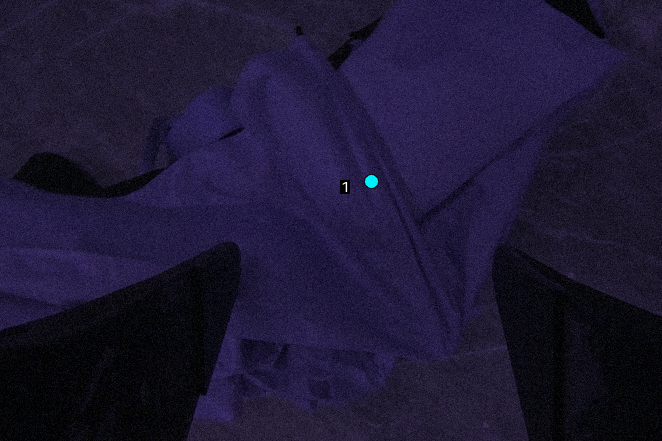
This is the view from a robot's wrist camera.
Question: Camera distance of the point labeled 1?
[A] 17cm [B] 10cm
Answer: [A]

